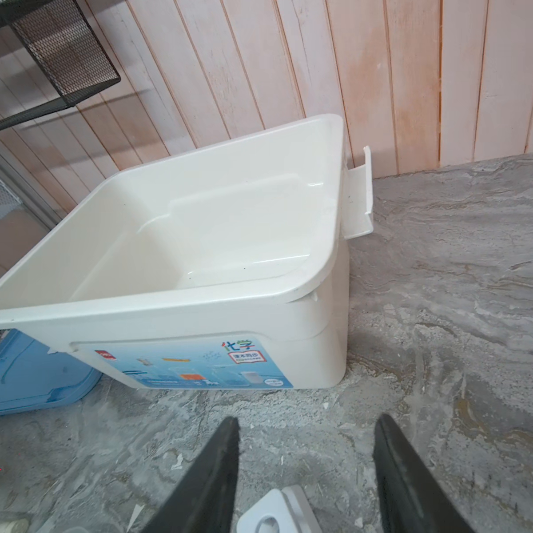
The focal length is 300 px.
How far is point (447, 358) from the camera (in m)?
0.284
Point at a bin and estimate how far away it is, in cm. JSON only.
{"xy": [242, 289], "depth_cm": 17.3}
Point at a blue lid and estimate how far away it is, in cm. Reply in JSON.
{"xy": [25, 378], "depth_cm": 43.3}
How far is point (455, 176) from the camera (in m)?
0.465
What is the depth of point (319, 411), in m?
0.285
